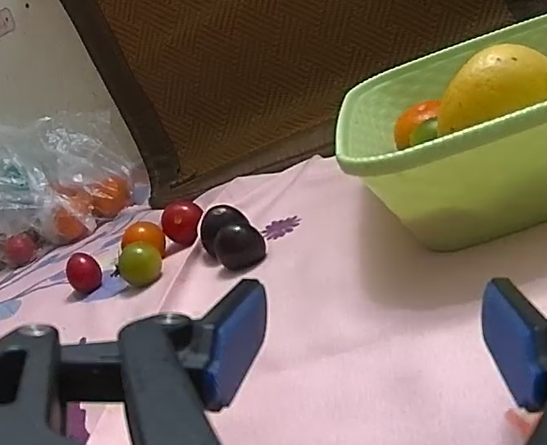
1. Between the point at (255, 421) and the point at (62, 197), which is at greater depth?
The point at (62, 197).
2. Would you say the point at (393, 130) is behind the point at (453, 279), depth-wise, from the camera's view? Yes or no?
Yes.
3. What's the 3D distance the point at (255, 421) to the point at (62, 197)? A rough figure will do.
Approximately 40 cm.
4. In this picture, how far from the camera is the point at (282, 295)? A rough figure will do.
Approximately 28 cm.
